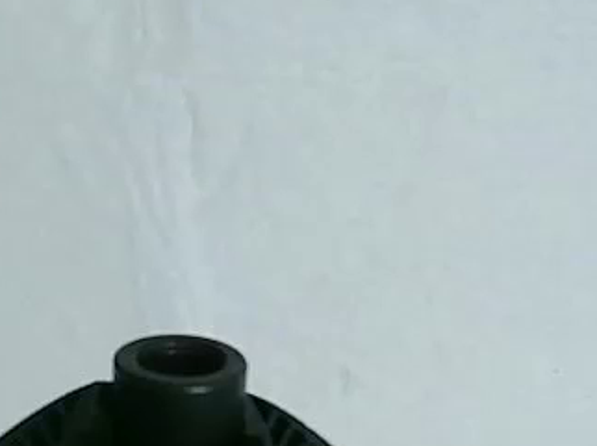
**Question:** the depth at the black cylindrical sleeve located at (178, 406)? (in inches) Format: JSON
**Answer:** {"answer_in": 4.7}

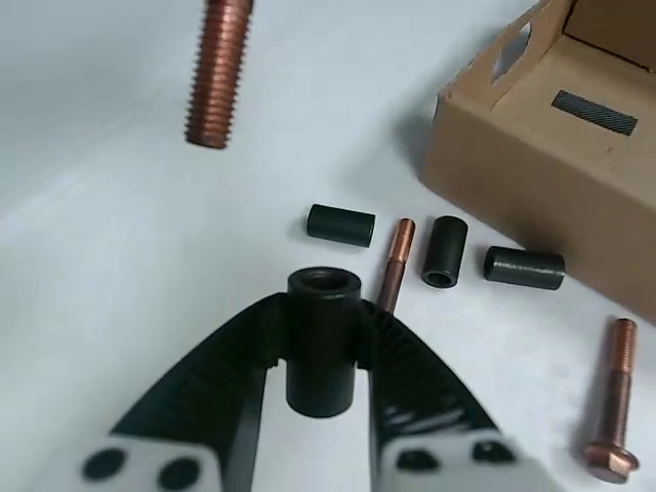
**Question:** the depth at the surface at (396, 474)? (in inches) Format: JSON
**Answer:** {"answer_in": 2.9}

